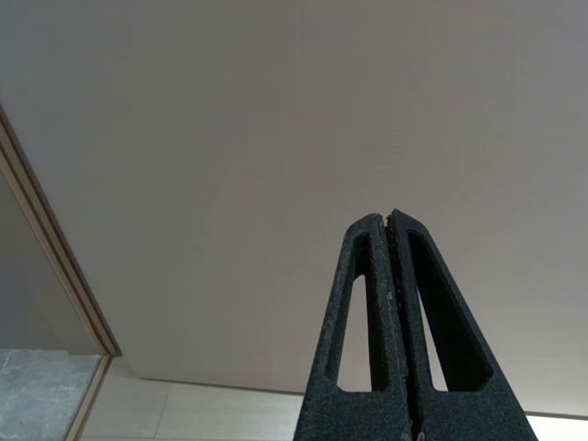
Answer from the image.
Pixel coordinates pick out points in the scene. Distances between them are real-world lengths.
The point at (580,212) lies at a distance from the point at (242,241) of about 17 inches.
The point at (93,423) lies at a distance from the point at (544,110) of about 33 inches.
The point at (289,105) lies at a distance from the point at (507,220) of about 11 inches.
Along the camera's viewing axis, the point at (289,105) is 23 inches out.
In camera coordinates, the point at (544,110) has a depth of 20 inches.
Of the point at (580,212) and the point at (93,423), the more remote from the camera is the point at (93,423).
Measured from the camera, the farther of the point at (44,67) and the point at (242,241) is the point at (242,241).
From where the picture was taken, the point at (507,220) is about 24 inches away.
